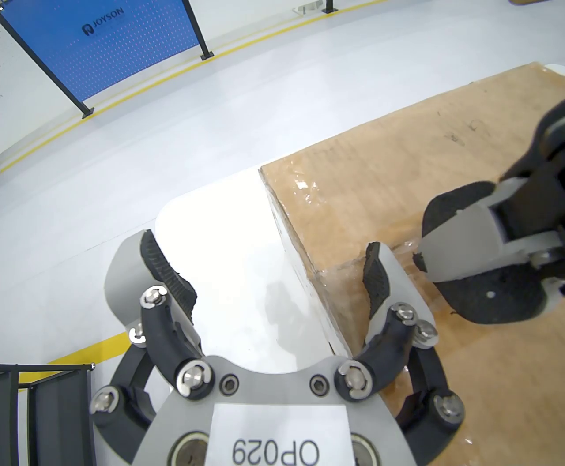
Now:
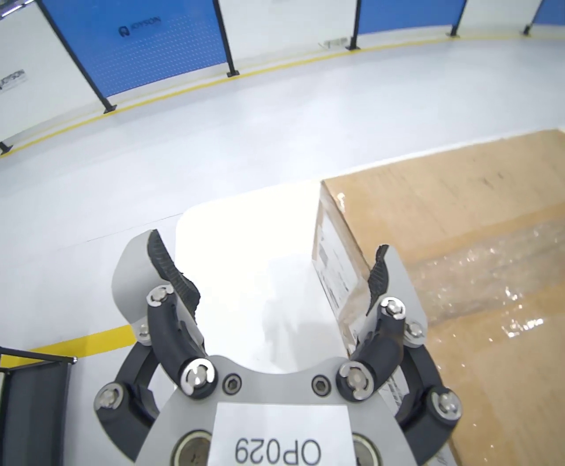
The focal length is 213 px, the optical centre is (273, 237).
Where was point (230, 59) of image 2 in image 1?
[202, 41]
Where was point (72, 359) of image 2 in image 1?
[90, 366]
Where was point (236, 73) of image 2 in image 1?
[210, 55]
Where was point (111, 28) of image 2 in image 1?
[74, 28]
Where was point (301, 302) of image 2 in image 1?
[287, 285]
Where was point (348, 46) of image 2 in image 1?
[324, 10]
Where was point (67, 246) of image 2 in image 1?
[67, 257]
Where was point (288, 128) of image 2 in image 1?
[271, 106]
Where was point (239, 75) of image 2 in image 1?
[214, 56]
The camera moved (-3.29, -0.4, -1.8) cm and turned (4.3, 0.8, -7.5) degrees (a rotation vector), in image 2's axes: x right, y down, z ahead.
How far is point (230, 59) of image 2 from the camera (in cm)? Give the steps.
Match in image 1: (202, 41)
Lens distortion: too large to triangulate
Depth ≈ 219.7 cm
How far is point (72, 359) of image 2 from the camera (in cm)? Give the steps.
Match in image 1: (90, 366)
Lens distortion: too large to triangulate
Depth ≈ 88.2 cm
